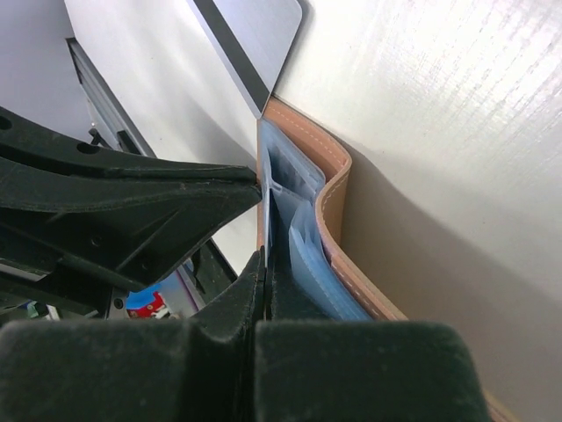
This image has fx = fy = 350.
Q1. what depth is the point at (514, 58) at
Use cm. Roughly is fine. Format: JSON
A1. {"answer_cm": 7}

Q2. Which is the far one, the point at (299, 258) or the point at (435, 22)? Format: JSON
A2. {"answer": "point at (299, 258)"}

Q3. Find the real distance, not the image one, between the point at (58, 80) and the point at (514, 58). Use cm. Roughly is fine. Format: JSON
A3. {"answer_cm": 63}

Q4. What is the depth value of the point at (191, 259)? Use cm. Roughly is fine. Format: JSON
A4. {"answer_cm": 37}

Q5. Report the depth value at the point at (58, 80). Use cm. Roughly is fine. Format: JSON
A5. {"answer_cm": 53}

